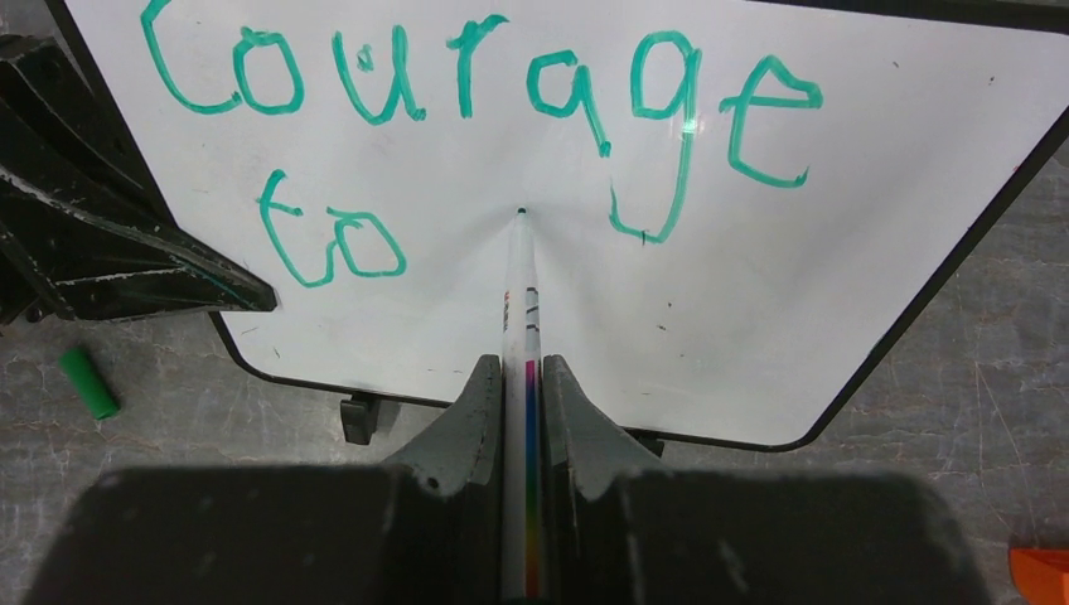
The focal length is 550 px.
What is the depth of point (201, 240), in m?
0.223
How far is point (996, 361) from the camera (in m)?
0.306
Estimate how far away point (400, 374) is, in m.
0.273
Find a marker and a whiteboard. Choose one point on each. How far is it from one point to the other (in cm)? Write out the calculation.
Marker: at (521, 359), depth ≈ 13.7 cm
Whiteboard: at (803, 139), depth ≈ 16.3 cm
Offset in the image plane ≈ 10.6 cm
Depth offset = 16.3 - 13.7 = 2.6 cm
Distance = √(offset in the image plane² + depth offset²) = √(10.6² + 2.6²) = 10.9 cm
